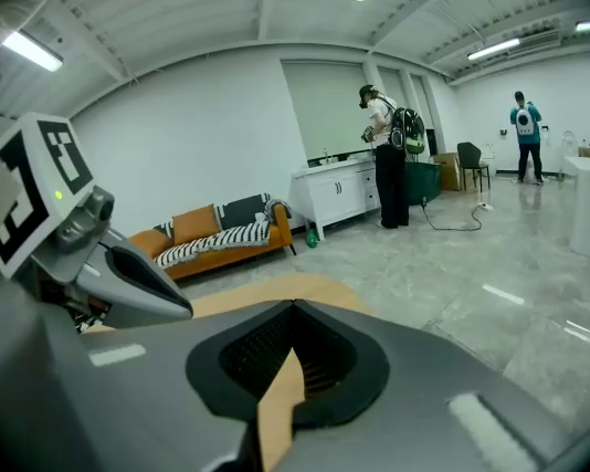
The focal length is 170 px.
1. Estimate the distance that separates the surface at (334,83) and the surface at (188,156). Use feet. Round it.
8 feet
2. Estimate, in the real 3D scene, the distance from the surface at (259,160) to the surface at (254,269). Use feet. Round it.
4 feet
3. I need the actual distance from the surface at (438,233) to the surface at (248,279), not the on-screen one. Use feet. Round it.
6 feet
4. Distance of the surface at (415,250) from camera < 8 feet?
yes
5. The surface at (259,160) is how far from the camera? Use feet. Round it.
6 feet
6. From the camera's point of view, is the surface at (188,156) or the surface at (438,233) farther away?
the surface at (188,156)
